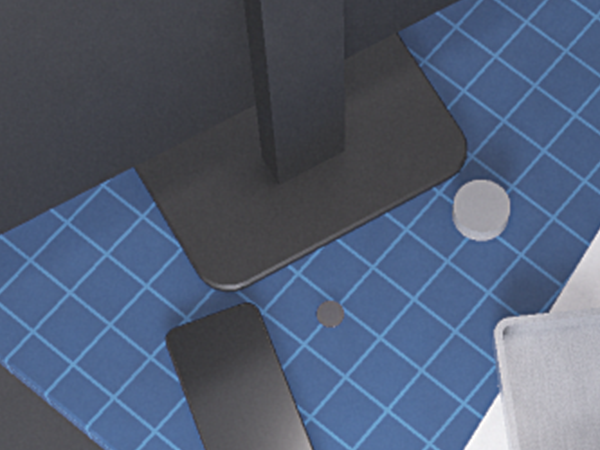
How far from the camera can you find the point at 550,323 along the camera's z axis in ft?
4.129

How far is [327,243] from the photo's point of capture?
129.8cm

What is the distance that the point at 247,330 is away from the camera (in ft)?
4.170

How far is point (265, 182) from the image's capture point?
4.303 feet

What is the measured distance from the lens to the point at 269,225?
4.261 feet

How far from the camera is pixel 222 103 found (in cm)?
121.5

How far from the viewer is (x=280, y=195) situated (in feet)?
4.290

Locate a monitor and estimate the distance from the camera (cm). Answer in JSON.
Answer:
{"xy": [191, 11], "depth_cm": 109.1}

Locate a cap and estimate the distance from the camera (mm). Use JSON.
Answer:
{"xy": [481, 209], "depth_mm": 1292}

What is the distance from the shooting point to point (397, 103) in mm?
1333
